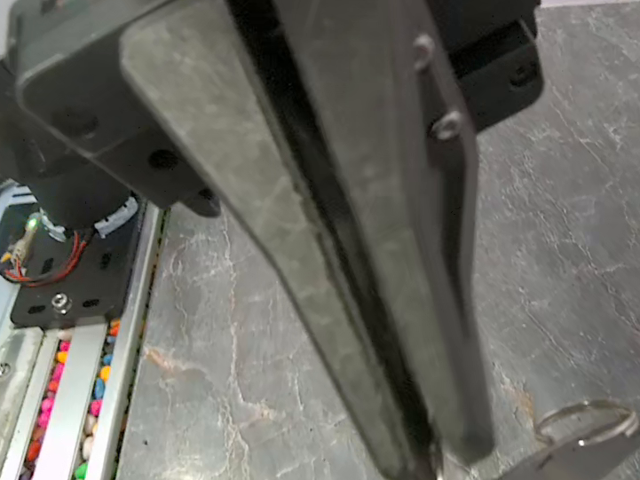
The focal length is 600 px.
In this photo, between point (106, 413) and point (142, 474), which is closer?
point (142, 474)

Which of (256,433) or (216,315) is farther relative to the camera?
(216,315)

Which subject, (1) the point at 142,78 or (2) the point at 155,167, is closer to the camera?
(1) the point at 142,78

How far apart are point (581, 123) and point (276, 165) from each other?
0.495 metres

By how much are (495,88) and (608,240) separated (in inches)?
13.52

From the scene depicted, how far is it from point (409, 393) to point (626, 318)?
359 mm

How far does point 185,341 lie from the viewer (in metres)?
0.434

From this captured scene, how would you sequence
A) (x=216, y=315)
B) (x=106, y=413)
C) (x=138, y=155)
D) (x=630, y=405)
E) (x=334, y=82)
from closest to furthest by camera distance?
(x=334, y=82) < (x=138, y=155) < (x=630, y=405) < (x=106, y=413) < (x=216, y=315)

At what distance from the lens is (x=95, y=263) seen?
1.571ft

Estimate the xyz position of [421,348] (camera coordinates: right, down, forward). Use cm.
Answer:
(1.5, 1.4, 8.4)

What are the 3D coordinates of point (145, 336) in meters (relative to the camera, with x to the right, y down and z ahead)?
(-0.113, 0.061, 0.443)

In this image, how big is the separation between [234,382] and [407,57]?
338 mm

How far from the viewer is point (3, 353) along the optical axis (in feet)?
1.469

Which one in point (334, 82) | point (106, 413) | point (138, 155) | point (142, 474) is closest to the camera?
point (334, 82)

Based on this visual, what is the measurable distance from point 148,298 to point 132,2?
373mm

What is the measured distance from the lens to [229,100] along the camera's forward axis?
10.0 cm

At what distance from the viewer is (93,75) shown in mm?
116

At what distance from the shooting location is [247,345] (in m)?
0.423

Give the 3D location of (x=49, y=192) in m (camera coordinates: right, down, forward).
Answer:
(-0.171, -0.030, 0.439)

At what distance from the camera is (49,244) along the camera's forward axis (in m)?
0.497

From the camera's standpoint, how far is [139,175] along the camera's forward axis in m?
0.142

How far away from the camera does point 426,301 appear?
8.4 centimetres
